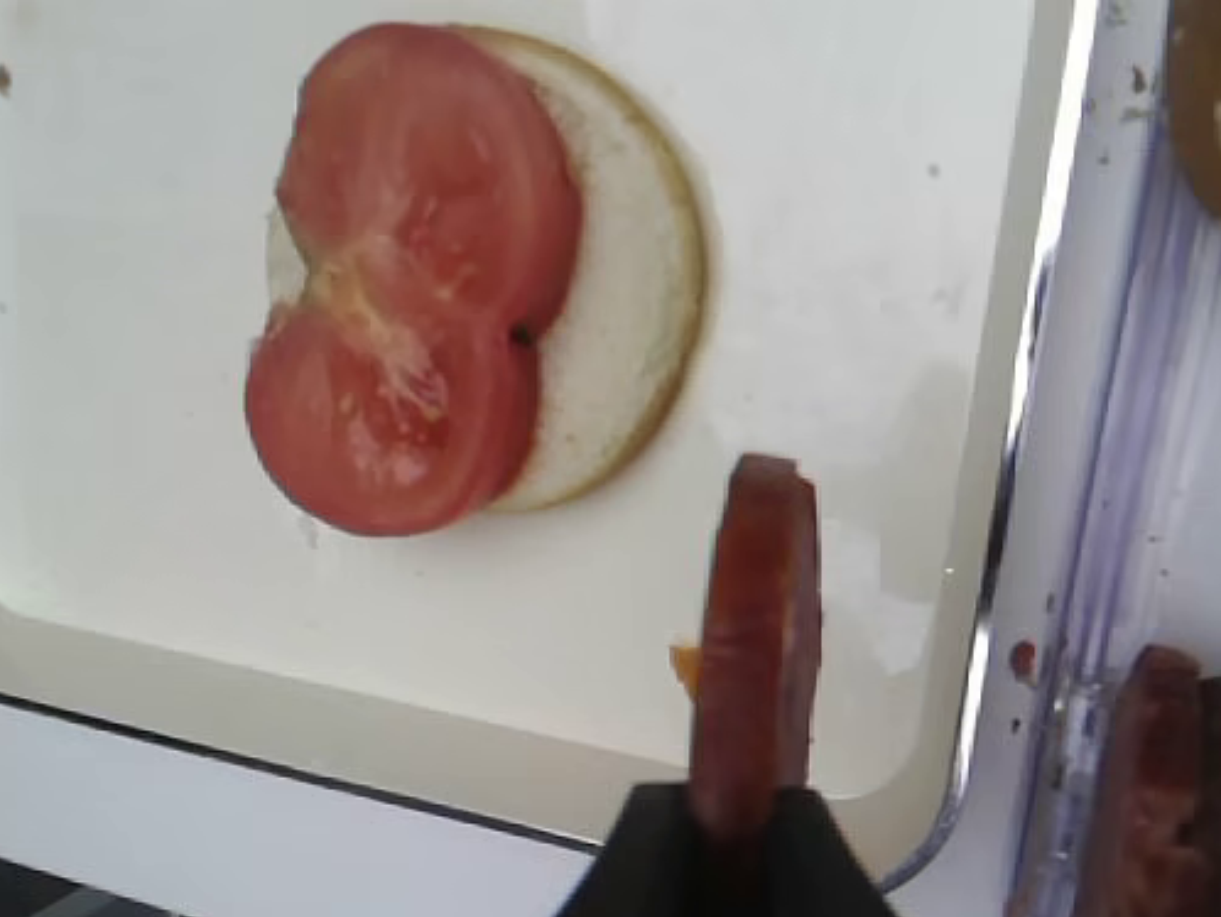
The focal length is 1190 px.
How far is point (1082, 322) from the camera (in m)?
0.207
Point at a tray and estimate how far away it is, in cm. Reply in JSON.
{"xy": [474, 668], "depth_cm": 25.4}
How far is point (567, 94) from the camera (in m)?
0.210
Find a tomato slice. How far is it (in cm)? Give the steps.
Pixel: (393, 435)
Endpoints: (246, 413), (533, 435)
Span in pixels = √((533 − 246)² + (435 − 413)²) = 288 px
Physical span ≈ 5.6 cm
Depth = focal length × physical span ÷ span in pixels = 1190 × 5.6 ÷ 288 = 23.1 cm
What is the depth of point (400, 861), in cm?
27.2
